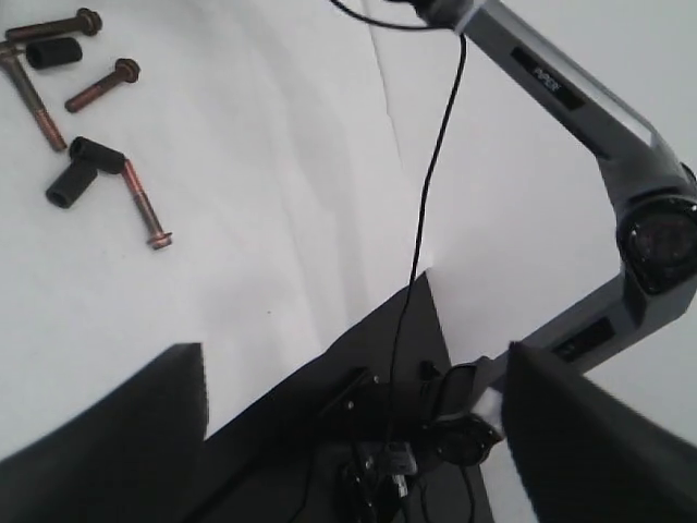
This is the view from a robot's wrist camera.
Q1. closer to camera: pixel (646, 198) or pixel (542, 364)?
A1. pixel (542, 364)

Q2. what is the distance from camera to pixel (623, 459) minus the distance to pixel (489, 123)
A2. -0.725m

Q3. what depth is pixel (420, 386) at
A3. 0.573m

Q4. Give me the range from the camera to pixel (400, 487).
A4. 0.592m

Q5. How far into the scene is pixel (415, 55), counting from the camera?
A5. 0.833m

